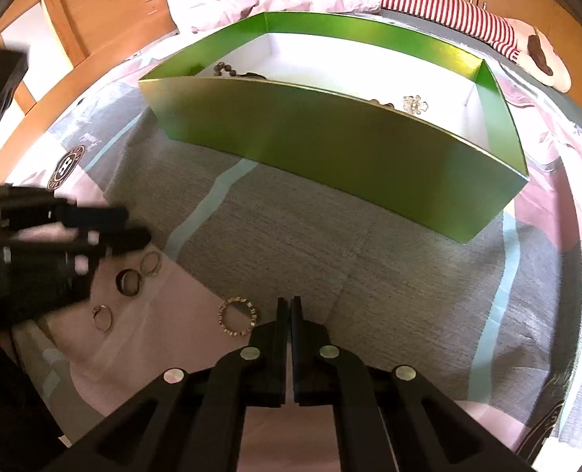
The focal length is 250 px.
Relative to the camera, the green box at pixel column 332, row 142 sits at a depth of 12.6 cm.
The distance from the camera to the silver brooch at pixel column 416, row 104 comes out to 19.2 cm.
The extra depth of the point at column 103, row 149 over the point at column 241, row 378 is 15.7 cm.
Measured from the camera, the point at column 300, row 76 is 23.7 cm away.
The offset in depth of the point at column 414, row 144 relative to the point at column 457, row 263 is -2.8 cm.
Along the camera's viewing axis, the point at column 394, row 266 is 13.2 cm out.
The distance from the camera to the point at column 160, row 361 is 11.5 cm.
